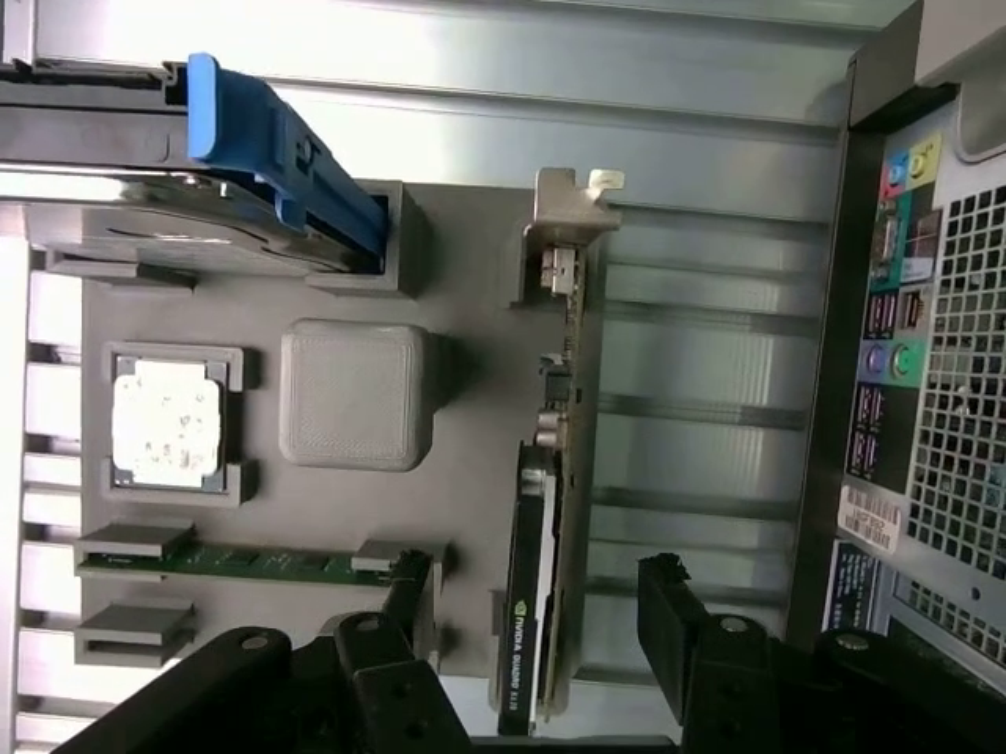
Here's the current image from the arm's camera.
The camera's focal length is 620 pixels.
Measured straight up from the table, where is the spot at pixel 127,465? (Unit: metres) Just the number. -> 0.022
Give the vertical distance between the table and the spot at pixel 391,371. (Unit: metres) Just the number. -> 0.145
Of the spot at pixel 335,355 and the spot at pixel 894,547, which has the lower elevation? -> spot at pixel 894,547
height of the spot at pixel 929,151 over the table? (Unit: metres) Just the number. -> 0.039
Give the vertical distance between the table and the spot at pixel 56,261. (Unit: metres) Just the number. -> 0.046
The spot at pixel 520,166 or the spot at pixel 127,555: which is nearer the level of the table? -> spot at pixel 520,166
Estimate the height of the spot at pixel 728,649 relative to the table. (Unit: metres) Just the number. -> 0.170
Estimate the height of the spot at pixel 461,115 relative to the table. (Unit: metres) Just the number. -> 0.000
